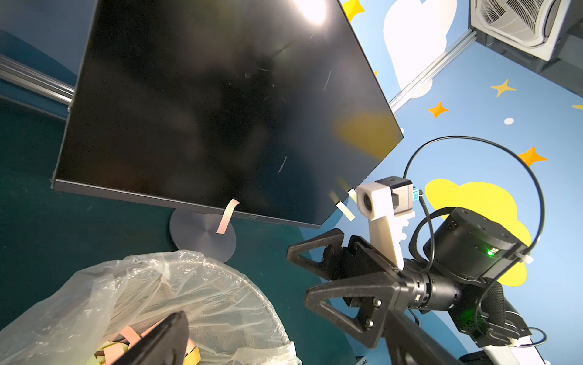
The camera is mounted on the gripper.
Before grasping the monitor, does the gripper need to go left? (Y/N)

Y

If the end effector travels 50 cm straight along where it's pointed, does it stop short of the pink sticky note located at 233,203? (Y/N)

N

At what distance from the camera does the monitor appear, in cm? Leave out the unit.

26.7

is the gripper right of the pink sticky note located at 233,203
(Y/N)

Y

